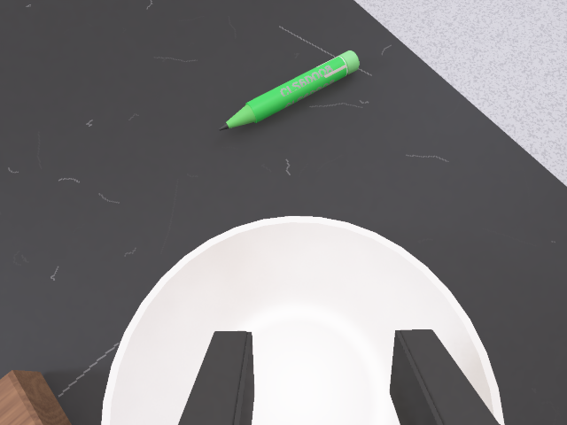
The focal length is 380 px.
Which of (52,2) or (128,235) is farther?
(52,2)

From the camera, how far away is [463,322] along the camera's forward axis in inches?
5.66

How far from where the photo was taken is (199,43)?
9.99 inches

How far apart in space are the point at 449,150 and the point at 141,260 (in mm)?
175

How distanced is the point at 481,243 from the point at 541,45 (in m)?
1.485

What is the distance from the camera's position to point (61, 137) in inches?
8.86

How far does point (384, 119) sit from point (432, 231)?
0.073 m

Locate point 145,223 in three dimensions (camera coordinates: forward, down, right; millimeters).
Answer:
(199, 6, -72)

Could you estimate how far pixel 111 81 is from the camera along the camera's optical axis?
0.243 meters

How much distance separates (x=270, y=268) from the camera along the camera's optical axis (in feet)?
0.568

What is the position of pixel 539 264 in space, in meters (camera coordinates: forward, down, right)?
(0.182, 0.025, 0.123)

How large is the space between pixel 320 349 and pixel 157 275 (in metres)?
0.086

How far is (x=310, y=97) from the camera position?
231 millimetres

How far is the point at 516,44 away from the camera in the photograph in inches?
51.43

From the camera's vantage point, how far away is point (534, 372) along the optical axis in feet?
0.532

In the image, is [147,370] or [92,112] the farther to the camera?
[92,112]

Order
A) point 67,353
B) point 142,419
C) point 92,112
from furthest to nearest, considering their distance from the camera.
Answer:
point 92,112 → point 67,353 → point 142,419
